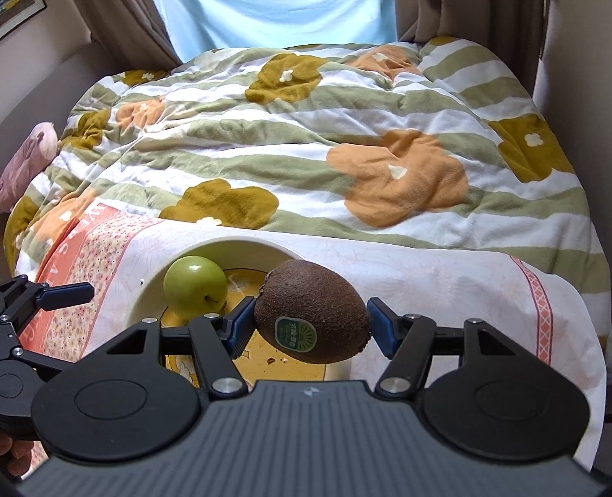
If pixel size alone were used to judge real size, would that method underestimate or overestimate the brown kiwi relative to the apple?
overestimate

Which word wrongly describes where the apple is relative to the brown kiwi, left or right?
right

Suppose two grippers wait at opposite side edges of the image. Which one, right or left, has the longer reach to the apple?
right

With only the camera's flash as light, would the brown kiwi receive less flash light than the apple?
no

